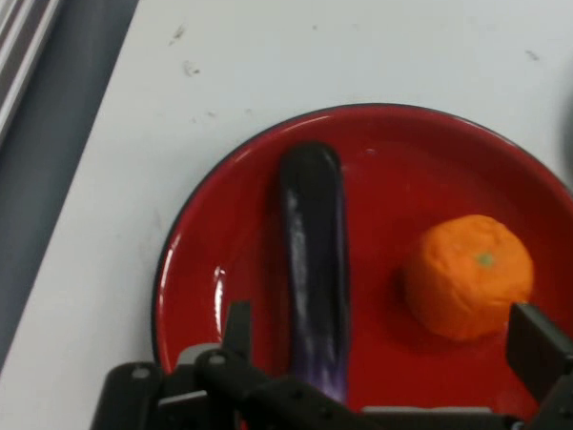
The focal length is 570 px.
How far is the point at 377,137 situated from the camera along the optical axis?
1.174ft

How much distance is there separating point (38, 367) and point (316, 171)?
0.644 ft

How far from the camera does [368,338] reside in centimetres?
32.2

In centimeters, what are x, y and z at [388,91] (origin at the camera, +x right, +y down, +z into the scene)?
(7.0, -8.5, 39.8)

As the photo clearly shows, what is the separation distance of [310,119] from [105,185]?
0.477 ft

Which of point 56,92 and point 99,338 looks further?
point 56,92

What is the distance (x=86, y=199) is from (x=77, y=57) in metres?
0.160

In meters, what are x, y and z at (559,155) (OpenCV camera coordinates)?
(0.170, -0.037, 0.366)

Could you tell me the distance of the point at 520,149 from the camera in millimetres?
331

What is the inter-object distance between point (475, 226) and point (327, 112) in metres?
0.114

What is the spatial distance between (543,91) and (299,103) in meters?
0.162

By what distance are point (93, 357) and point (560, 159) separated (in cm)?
30.6

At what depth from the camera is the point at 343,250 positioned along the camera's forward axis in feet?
1.036

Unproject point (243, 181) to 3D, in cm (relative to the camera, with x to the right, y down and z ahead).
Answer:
(-2.6, -2.0, 34.8)

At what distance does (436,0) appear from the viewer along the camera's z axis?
0.430 metres

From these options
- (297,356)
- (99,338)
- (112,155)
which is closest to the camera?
(297,356)

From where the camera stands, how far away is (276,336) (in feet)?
1.065

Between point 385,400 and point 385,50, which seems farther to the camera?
point 385,50

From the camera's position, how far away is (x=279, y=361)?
1.043 feet

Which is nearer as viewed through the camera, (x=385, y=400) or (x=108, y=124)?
(x=385, y=400)

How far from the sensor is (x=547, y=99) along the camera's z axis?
38.5 cm

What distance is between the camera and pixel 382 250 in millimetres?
344

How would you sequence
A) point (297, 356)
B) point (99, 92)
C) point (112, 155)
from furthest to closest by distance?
point (99, 92) > point (112, 155) > point (297, 356)
